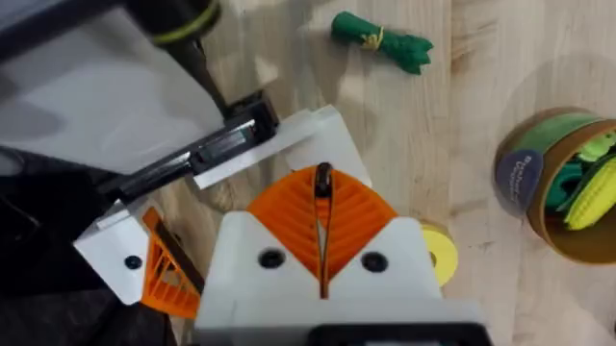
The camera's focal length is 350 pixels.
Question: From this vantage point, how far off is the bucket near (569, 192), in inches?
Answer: Approximately 14.0 in

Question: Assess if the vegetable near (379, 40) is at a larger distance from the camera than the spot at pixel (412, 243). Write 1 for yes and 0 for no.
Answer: 1

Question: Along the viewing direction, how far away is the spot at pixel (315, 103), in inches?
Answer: Approximately 14.5 in

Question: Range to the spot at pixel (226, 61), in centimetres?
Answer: Approximately 35.2 cm

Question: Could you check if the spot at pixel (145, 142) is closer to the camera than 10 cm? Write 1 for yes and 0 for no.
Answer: 0

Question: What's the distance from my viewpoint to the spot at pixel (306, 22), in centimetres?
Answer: Approximately 34.3 cm

